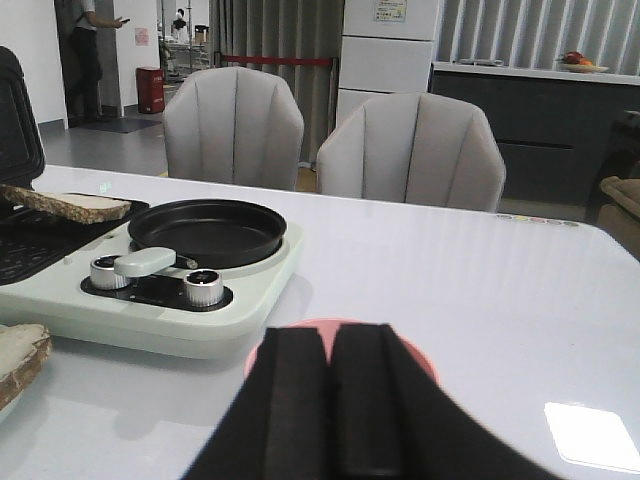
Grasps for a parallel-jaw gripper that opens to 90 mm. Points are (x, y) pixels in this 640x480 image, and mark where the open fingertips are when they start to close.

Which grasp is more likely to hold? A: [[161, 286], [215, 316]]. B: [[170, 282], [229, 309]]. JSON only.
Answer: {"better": "B", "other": "slips"}

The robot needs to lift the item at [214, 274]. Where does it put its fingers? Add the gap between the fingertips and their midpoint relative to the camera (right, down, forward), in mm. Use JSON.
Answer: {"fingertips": [[170, 295], [236, 291]], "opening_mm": 53, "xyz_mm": [-95, 54, 413]}

